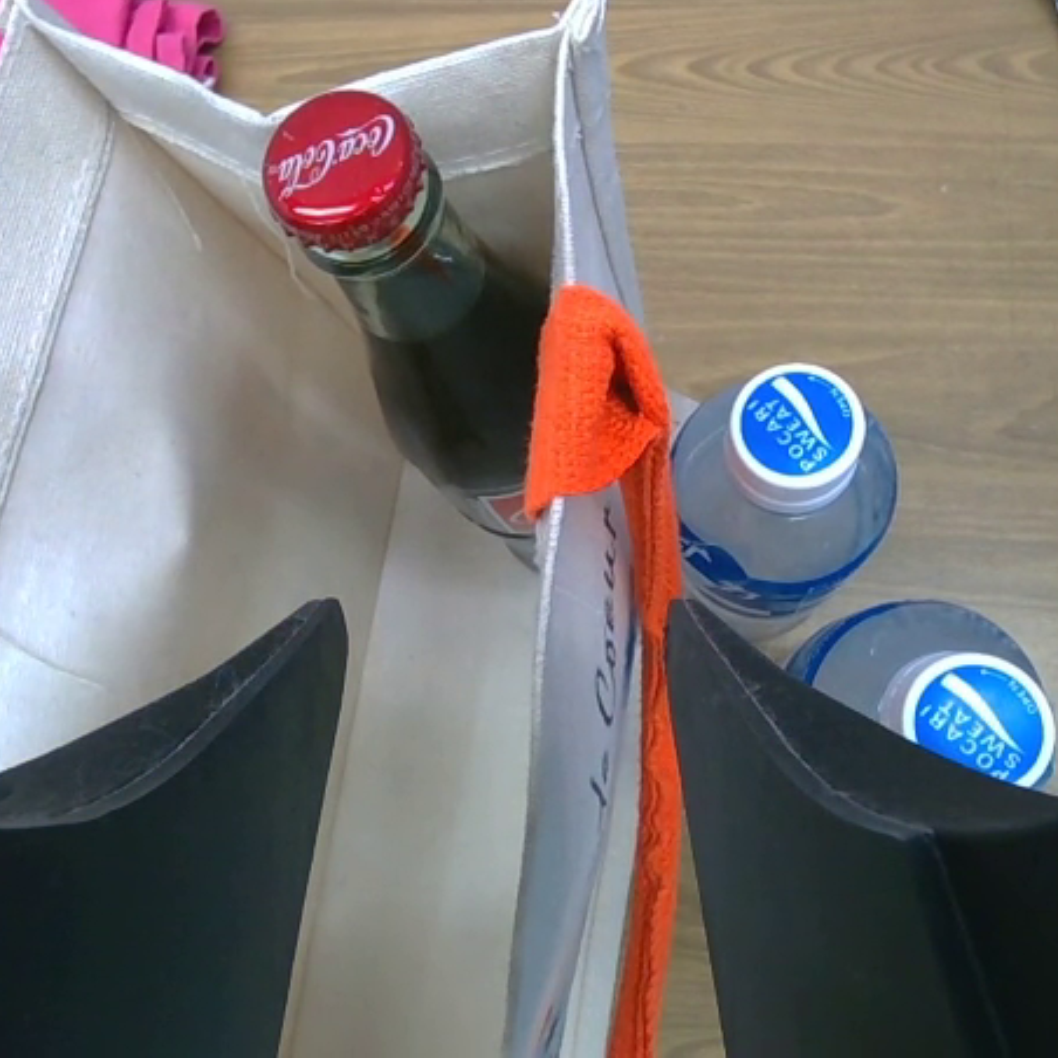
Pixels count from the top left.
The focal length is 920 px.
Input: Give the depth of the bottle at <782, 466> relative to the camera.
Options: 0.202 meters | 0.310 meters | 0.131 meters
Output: 0.202 meters
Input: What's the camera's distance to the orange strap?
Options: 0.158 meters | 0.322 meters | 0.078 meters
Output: 0.158 meters
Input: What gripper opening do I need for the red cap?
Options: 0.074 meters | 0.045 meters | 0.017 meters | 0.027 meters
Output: 0.027 meters
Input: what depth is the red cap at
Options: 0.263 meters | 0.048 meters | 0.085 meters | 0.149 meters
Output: 0.149 meters
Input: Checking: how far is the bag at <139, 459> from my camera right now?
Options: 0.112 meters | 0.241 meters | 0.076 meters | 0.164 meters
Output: 0.241 meters
